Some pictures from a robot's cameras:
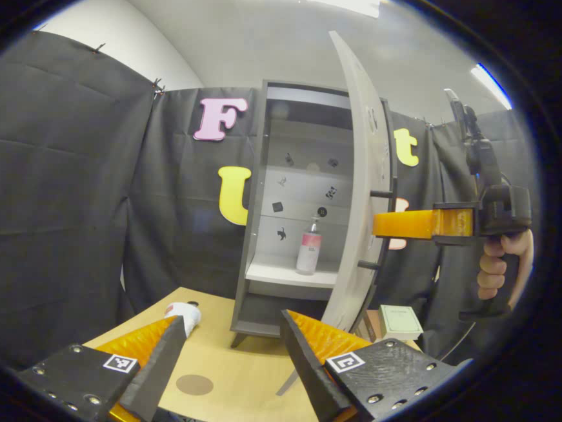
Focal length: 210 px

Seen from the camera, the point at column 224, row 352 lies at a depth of 53.7 cm.
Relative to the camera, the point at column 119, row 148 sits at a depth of 81.1 cm.
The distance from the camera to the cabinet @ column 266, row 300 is 75.3 cm.
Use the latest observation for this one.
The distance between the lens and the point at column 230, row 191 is 99.3 cm.
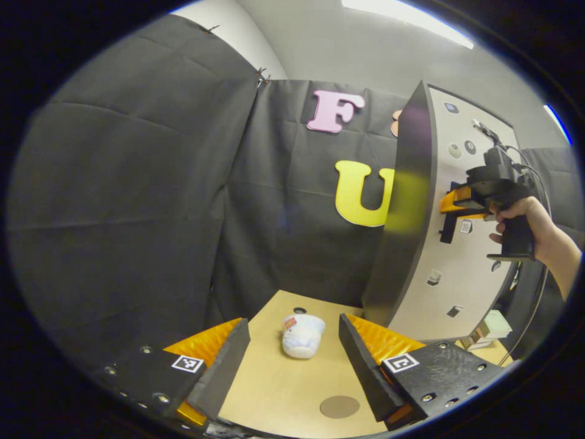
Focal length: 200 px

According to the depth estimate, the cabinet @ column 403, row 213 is 51.2 cm from the camera.
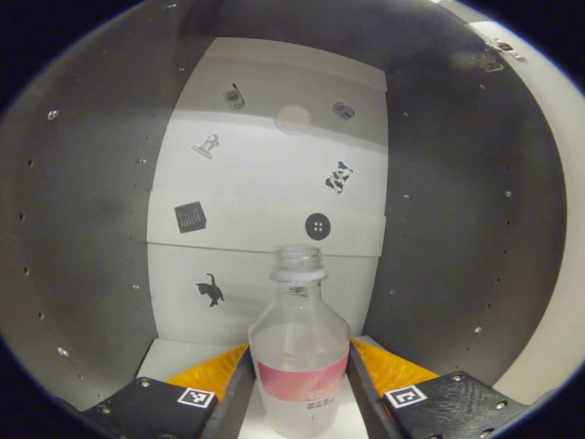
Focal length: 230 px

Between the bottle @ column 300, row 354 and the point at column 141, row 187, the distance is 26.6 cm.
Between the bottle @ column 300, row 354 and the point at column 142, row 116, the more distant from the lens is the point at column 142, row 116.
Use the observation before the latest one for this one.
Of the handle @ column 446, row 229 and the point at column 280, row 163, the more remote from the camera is the point at column 280, row 163.
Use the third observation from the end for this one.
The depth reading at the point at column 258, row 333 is 53.0 cm.
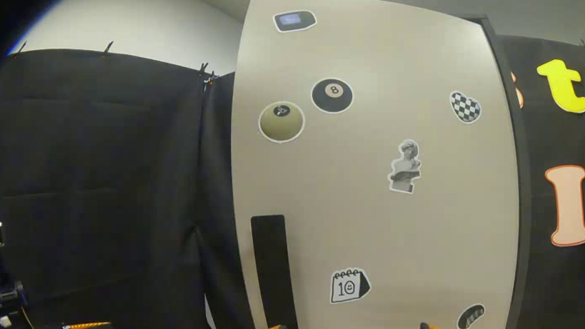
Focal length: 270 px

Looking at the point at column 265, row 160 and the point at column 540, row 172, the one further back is the point at column 540, row 172.
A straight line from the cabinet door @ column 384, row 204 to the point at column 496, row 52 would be 34.3 cm long.
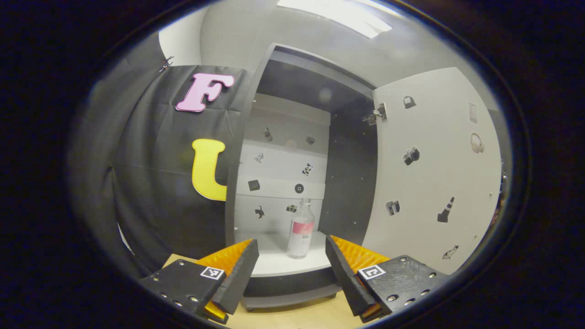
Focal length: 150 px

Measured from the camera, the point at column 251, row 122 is 53.8 cm away.
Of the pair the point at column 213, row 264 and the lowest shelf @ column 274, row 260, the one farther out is the lowest shelf @ column 274, row 260.
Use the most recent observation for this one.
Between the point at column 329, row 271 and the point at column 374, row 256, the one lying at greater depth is the point at column 329, row 271.
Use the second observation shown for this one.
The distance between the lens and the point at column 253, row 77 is 89.8 cm.
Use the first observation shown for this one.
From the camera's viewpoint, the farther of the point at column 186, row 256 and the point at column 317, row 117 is the point at column 186, row 256.
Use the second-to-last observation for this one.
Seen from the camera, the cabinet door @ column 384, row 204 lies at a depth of 28.4 cm.
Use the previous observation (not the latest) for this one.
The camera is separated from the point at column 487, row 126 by 28.7 cm.
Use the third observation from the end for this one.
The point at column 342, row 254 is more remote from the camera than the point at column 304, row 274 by 23.0 cm.
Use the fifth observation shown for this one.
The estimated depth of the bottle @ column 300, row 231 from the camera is 34.9 cm.
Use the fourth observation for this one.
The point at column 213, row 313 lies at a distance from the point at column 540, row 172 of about 120.9 cm.
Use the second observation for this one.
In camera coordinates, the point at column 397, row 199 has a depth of 59.5 cm.
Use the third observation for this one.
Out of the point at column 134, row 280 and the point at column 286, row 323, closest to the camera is the point at column 286, row 323.
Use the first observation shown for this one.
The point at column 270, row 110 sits 67.8 cm from the camera.
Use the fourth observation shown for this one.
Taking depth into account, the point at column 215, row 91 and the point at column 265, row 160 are 67.6 cm apart.
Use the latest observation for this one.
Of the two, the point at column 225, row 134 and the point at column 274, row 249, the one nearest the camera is the point at column 274, row 249.
